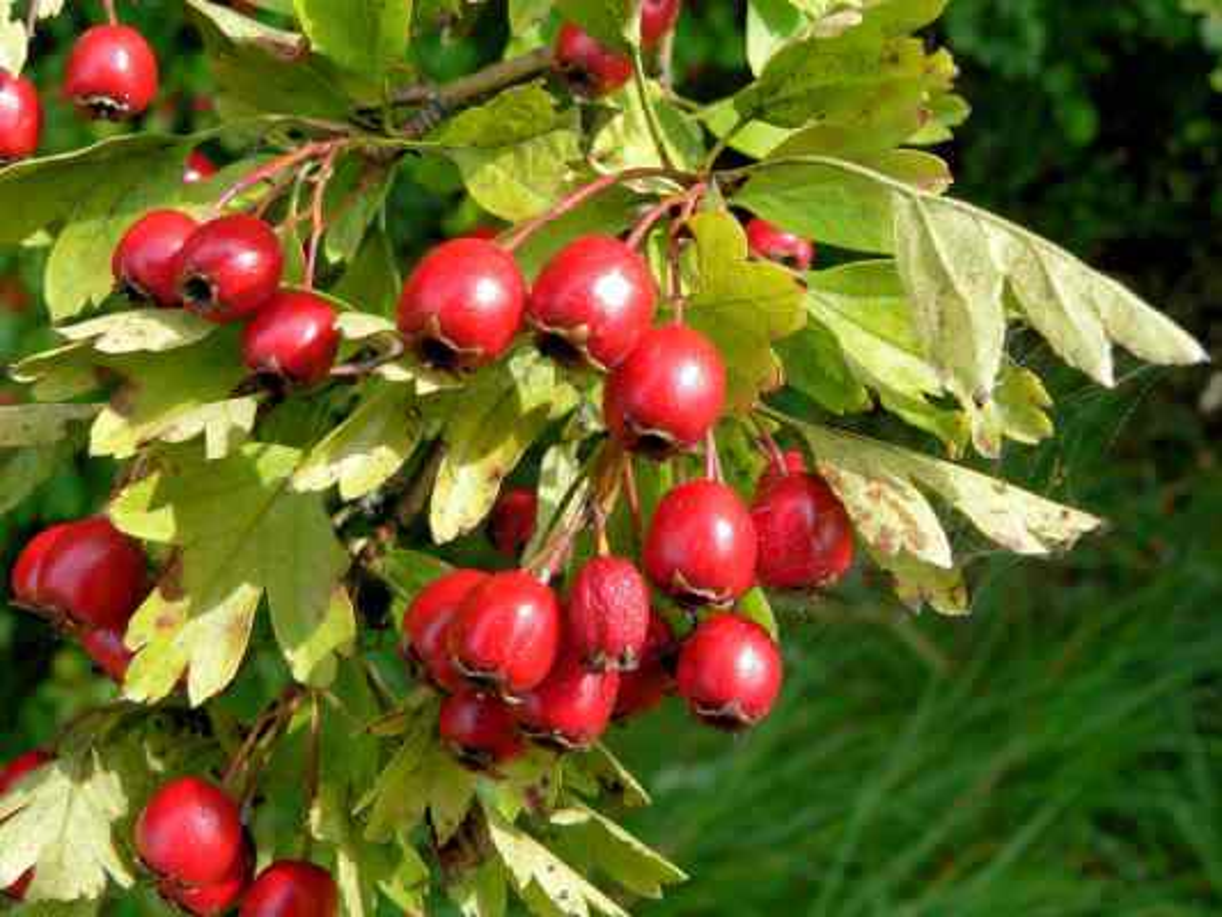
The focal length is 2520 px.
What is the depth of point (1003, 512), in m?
0.22
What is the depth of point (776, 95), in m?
0.23
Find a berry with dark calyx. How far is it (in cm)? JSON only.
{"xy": [666, 393], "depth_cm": 20.0}
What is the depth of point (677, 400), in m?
0.20
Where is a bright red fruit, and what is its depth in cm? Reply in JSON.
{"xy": [461, 303], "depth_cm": 20.2}
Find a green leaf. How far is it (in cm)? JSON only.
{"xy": [741, 308], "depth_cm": 21.3}
